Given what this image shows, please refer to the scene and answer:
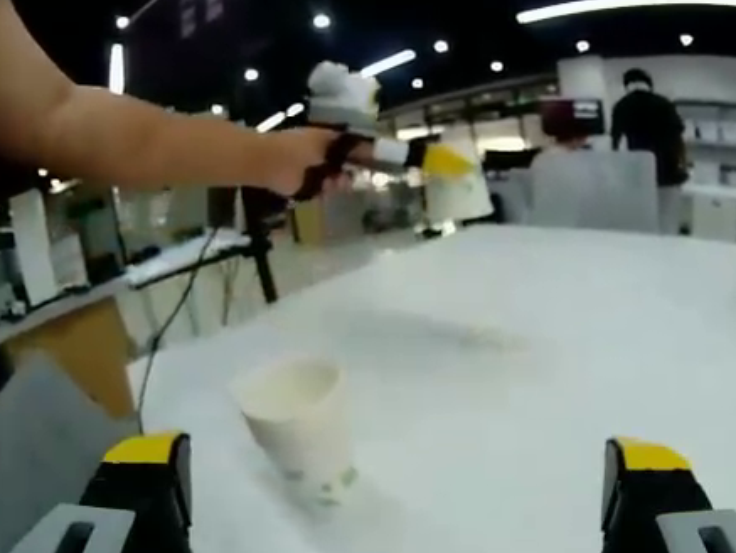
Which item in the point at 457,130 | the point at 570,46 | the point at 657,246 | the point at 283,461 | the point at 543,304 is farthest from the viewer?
the point at 457,130

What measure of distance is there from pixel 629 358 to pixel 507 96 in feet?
18.425

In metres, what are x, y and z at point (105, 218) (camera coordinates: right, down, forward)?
(-4.664, -1.034, 4.988)

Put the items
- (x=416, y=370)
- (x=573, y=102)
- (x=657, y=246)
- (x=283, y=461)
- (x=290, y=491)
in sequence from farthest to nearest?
(x=573, y=102)
(x=657, y=246)
(x=416, y=370)
(x=290, y=491)
(x=283, y=461)

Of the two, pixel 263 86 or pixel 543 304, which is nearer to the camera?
pixel 543 304

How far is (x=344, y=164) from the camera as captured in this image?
0.379 metres

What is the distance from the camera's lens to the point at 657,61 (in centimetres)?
293.1

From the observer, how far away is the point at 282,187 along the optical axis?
38.5cm

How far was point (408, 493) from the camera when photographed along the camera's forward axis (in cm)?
23.9

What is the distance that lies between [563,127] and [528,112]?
8.745ft

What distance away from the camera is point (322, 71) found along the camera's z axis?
33.2 centimetres

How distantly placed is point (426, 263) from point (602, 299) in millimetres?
457

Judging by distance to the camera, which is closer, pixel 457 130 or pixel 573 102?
pixel 573 102

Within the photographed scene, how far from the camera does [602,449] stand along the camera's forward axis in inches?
8.87

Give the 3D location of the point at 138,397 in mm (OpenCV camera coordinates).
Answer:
(-349, 178, 435)

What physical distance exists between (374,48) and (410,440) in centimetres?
490.3

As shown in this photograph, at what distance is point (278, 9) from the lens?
281.2cm

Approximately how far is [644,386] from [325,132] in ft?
1.420

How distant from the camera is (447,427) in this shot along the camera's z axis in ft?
1.013

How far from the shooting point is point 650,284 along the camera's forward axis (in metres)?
0.506

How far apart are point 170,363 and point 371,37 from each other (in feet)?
14.817

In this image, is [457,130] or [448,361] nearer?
[448,361]

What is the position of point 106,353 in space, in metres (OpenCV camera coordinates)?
(-1.445, 0.408, 1.542)
